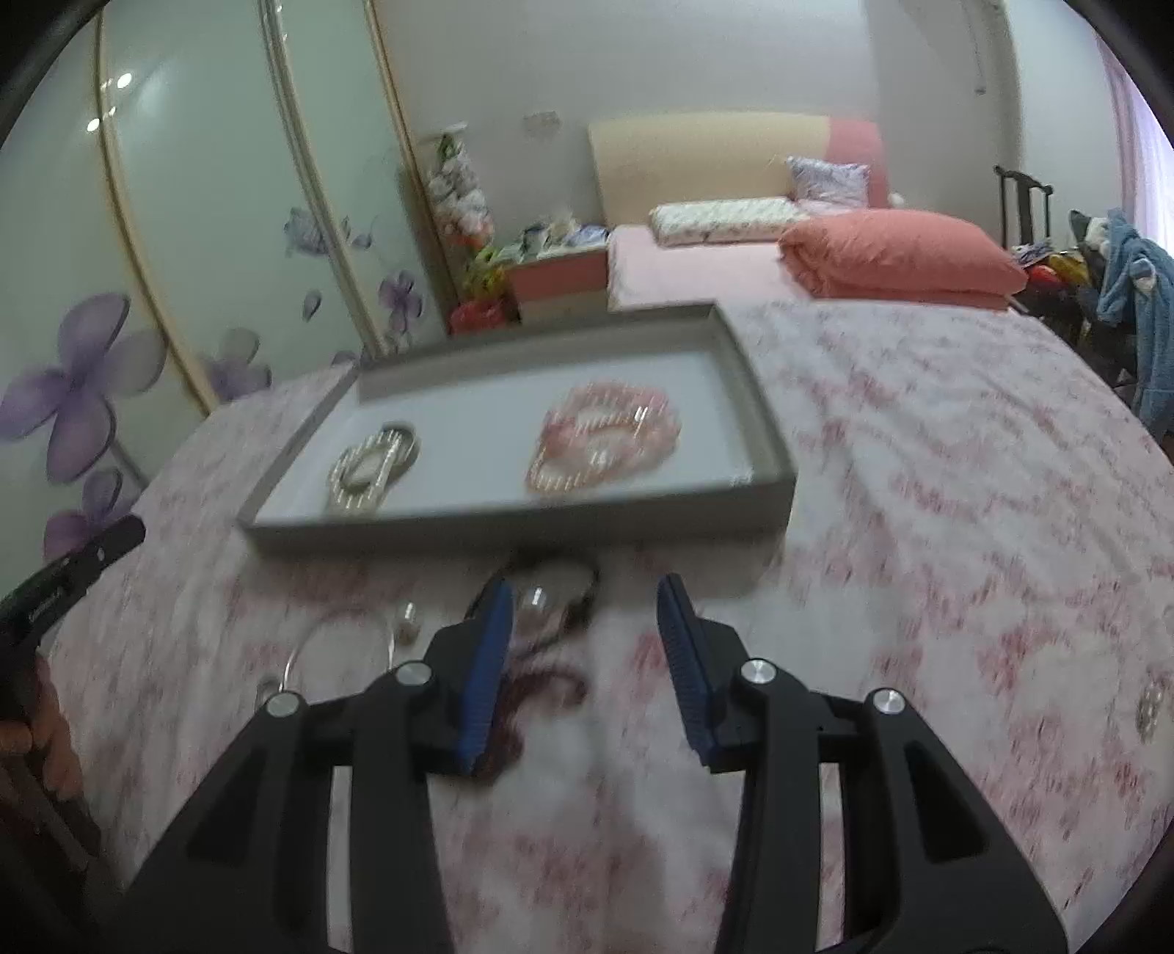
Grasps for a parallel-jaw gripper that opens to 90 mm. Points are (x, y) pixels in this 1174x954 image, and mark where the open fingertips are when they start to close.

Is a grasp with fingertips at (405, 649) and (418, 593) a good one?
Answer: Yes

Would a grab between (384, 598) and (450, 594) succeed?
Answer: No

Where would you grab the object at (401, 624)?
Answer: [[383, 620], [439, 619]]

